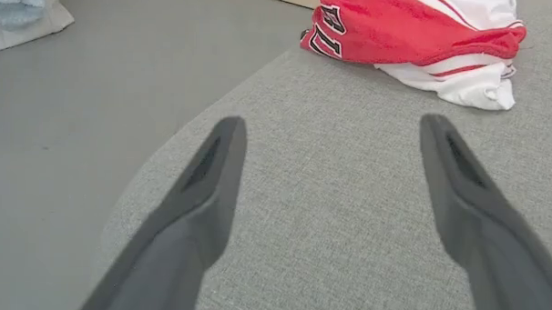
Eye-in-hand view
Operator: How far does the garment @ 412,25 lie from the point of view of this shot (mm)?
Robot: 337
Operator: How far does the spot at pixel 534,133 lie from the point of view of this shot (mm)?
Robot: 289
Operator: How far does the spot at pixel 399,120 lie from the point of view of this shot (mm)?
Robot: 318
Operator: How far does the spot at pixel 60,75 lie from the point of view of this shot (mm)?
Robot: 1116
